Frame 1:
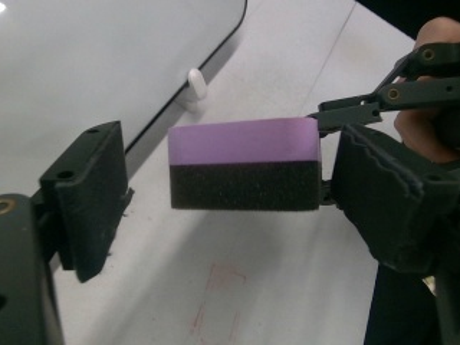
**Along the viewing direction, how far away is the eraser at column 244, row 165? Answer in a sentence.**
In this image, the depth of the eraser at column 244, row 165 is roughly 0.127 metres.

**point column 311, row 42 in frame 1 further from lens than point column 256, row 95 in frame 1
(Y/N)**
Y

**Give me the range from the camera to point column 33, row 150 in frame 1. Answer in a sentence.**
Relative to the camera, point column 33, row 150 in frame 1 sits at a depth of 0.130 metres.

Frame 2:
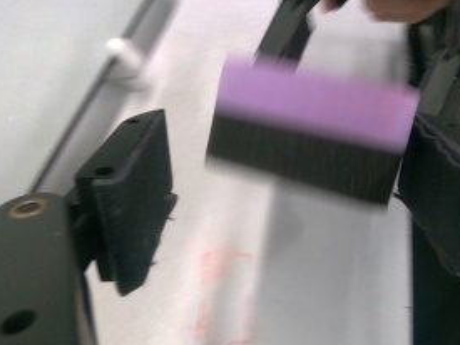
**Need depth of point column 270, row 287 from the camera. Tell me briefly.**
The depth at point column 270, row 287 is 0.188 metres.

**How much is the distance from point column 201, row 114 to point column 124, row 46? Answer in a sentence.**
The distance from point column 201, row 114 to point column 124, row 46 is 0.060 metres.

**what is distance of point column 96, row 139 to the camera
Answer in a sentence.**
Relative to the camera, point column 96, row 139 sits at a depth of 0.220 metres.

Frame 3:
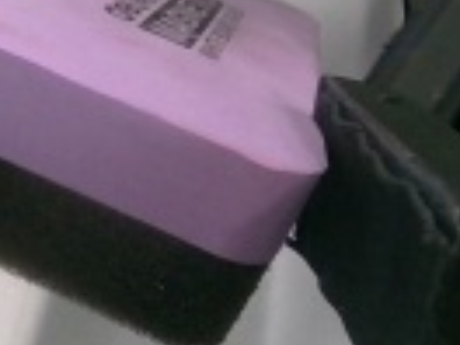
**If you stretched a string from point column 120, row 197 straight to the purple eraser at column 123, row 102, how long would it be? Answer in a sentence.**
A string stretched from point column 120, row 197 to the purple eraser at column 123, row 102 would measure 0.010 metres.

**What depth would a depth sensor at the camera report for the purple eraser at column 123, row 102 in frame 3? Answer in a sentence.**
The depth at the purple eraser at column 123, row 102 in frame 3 is 0.077 metres.

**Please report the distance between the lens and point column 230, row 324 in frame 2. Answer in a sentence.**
Point column 230, row 324 in frame 2 has a depth from the camera of 0.178 metres.

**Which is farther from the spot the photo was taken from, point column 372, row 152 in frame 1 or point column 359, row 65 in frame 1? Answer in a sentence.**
Ranking point column 372, row 152 in frame 1 and point column 359, row 65 in frame 1 by depth, the farther comes out as point column 359, row 65 in frame 1.

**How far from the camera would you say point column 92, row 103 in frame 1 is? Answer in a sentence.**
The picture puts point column 92, row 103 in frame 1 at a depth of 0.153 metres.

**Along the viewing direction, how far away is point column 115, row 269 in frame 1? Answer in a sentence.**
Relative to the camera, point column 115, row 269 in frame 1 sits at a depth of 0.174 metres.

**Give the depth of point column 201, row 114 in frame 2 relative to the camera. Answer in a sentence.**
The distance between the camera and point column 201, row 114 in frame 2 comes out to 0.239 metres.

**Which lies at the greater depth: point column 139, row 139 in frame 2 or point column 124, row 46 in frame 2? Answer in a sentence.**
Of point column 139, row 139 in frame 2 and point column 124, row 46 in frame 2, the camera is farther from point column 124, row 46 in frame 2.

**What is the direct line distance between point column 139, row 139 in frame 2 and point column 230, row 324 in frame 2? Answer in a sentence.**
Taking depth into account, point column 139, row 139 in frame 2 and point column 230, row 324 in frame 2 are 0.119 metres apart.

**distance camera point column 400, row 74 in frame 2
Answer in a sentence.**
Along the camera's viewing axis, point column 400, row 74 in frame 2 is 0.277 metres out.

